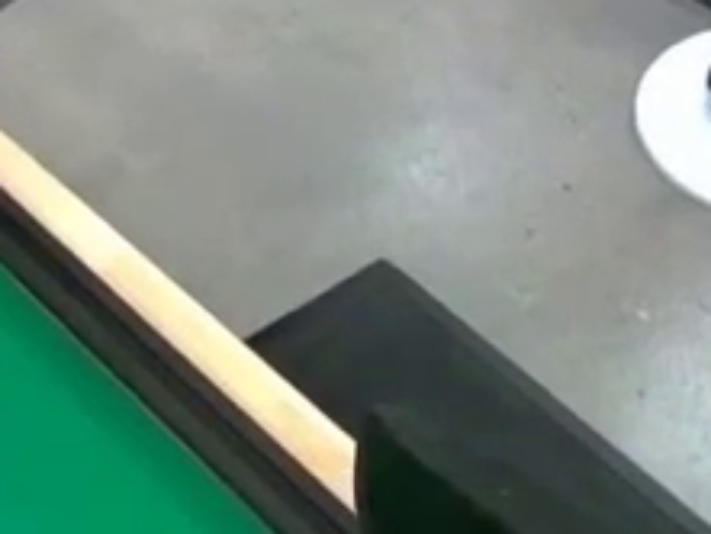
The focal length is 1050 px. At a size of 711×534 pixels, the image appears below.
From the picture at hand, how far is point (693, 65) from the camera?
5.092 ft

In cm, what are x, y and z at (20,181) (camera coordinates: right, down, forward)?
(-13.9, -3.6, 42.1)

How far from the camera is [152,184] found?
144.5 centimetres

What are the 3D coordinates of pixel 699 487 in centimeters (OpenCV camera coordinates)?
(36.5, 24.4, 128.6)

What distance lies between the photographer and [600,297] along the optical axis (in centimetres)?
139.4

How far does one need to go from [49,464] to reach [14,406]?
0.092 ft

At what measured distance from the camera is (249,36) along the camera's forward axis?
1.579 meters

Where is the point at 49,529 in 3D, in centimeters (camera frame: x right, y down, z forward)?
(-10.7, 9.3, 35.7)

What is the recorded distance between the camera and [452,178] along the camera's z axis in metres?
1.470

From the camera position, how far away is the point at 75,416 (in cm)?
37.8

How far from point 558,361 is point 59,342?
102.0cm

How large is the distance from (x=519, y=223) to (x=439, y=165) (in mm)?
130

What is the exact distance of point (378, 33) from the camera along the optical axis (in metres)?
1.588

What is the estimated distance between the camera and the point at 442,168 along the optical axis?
4.848 feet

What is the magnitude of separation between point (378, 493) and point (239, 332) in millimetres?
1246

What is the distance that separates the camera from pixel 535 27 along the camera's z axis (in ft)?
5.256

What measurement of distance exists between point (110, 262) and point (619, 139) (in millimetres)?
1197
